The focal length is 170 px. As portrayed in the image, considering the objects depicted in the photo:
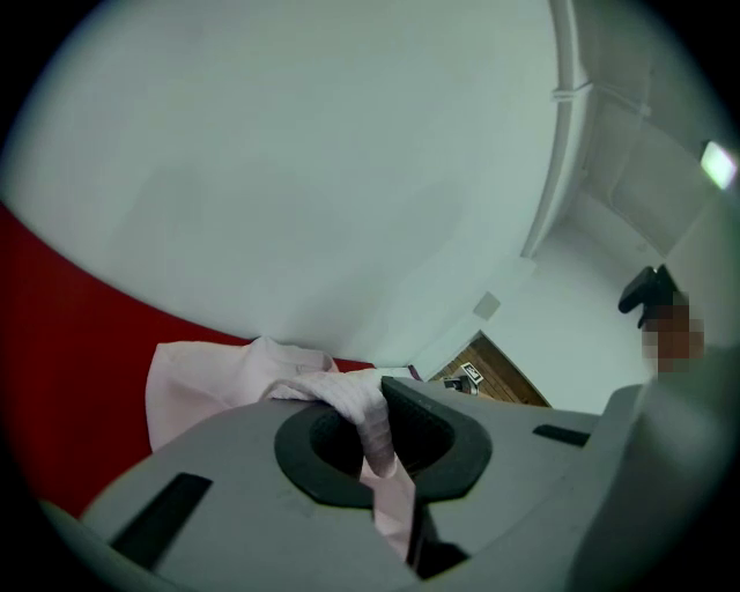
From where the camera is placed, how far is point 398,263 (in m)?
0.393

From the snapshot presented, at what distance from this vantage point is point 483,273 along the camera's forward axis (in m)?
0.817

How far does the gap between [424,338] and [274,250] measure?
82.8 cm

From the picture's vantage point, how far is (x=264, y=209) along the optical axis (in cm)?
18.2

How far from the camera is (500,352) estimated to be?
1.234 m

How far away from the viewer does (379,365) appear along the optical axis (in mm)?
775

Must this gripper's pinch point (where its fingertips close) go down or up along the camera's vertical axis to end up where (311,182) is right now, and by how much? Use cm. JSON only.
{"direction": "up", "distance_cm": 19.5}

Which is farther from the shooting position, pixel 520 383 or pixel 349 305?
pixel 520 383

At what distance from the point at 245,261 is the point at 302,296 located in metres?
0.116

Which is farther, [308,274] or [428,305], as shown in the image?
[428,305]

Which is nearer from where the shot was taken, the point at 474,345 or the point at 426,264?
the point at 426,264

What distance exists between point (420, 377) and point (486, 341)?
25.93 inches

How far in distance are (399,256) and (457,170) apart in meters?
0.231

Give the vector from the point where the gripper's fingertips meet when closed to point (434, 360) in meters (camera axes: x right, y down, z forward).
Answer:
(0.440, 0.452, 1.121)

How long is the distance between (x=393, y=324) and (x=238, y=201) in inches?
20.29

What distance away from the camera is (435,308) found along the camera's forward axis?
697mm

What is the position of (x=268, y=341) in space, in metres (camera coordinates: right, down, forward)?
(-0.207, 0.095, 0.306)

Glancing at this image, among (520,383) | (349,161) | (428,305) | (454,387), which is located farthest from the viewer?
(520,383)

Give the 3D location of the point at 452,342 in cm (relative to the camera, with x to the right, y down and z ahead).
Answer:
(59.9, 38.2, 125.2)

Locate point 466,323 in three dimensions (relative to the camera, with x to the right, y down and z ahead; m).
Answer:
(0.735, 0.240, 1.295)

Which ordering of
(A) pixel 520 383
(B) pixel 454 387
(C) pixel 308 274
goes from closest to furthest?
(C) pixel 308 274 → (B) pixel 454 387 → (A) pixel 520 383

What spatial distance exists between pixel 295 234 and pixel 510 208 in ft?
2.604

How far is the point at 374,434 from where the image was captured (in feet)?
0.282

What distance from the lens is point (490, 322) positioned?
1.294 metres

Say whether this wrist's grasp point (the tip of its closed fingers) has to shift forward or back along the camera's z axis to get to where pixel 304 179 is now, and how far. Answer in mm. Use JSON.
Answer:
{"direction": "forward", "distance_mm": 77}

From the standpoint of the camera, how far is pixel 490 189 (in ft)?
1.371

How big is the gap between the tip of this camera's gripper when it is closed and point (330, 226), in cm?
22.1
